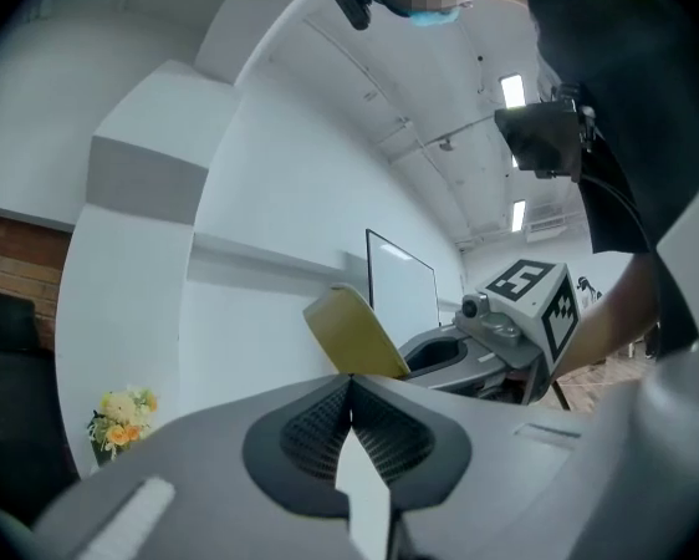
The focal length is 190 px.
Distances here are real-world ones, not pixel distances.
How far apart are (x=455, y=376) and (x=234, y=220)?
2.632ft

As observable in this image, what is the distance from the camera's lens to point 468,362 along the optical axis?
0.121 metres

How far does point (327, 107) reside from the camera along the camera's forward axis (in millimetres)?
1280

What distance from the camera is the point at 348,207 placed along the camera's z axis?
4.002 ft

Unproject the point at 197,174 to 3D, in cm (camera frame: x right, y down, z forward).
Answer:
(-45.3, -31.6, 42.6)

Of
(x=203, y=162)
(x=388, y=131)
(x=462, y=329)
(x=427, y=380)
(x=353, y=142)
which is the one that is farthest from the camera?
(x=388, y=131)

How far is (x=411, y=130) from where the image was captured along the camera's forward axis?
1569 millimetres

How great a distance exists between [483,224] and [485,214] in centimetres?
40.8

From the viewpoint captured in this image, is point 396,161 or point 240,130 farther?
point 396,161

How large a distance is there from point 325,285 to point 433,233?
2288mm

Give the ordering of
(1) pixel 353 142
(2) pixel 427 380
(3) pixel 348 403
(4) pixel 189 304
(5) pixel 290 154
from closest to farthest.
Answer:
(3) pixel 348 403 → (2) pixel 427 380 → (4) pixel 189 304 → (5) pixel 290 154 → (1) pixel 353 142

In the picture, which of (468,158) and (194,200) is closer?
(194,200)

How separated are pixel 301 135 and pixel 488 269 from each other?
5.031 metres

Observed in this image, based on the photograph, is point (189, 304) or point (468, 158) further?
point (468, 158)

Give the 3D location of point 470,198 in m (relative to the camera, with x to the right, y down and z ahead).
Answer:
(2.147, -1.451, 2.853)

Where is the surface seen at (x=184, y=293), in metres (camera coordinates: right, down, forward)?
(-0.639, 0.049, 0.590)

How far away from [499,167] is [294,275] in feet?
10.516

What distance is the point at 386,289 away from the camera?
108.9cm

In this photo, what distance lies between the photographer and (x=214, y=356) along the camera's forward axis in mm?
629

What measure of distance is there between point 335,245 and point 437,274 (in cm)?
196.9

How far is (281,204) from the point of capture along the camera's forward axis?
82.4 centimetres

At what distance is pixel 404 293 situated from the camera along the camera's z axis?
4.172 ft

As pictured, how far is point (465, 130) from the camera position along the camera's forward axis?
151.5 cm
